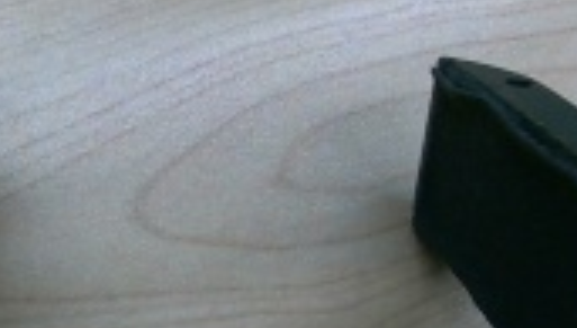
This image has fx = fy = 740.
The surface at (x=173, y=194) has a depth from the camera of 4.2 inches.
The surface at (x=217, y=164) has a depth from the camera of 4.4 inches.
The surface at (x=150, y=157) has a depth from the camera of 4.3 inches.
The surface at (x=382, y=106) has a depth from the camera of 4.7 inches.
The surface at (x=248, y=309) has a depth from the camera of 4.1 inches.
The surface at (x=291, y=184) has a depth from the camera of 4.4 inches.
